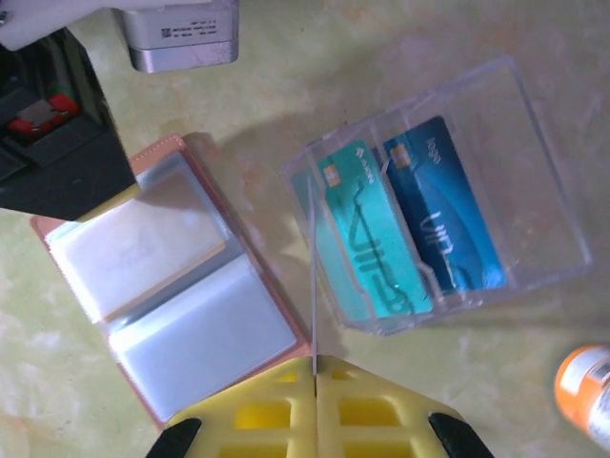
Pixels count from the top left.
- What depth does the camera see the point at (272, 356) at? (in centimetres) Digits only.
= 21.7
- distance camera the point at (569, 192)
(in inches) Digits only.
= 9.0
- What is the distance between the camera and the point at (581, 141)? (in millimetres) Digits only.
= 228
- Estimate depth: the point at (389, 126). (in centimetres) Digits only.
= 18.2
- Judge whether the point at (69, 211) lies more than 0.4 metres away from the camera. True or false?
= false
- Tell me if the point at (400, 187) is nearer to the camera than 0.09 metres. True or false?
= false
